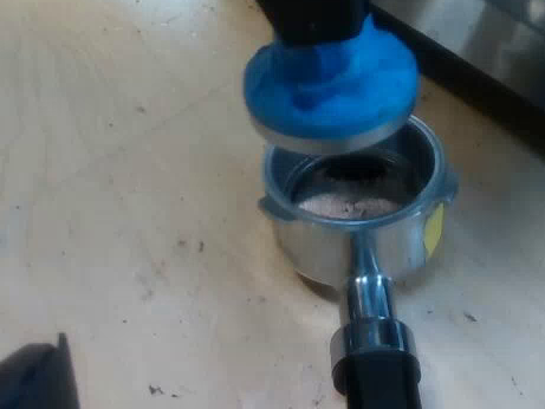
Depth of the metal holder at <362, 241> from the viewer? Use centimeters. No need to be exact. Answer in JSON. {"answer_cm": 21}
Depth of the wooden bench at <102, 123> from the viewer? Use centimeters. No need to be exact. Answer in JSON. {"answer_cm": 30}
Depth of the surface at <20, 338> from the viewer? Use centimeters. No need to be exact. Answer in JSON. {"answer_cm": 24}
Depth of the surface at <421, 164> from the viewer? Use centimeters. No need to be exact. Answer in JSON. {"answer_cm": 24}
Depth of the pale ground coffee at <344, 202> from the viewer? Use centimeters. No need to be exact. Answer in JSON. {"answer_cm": 25}
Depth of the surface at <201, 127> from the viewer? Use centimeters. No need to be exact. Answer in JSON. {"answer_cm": 30}
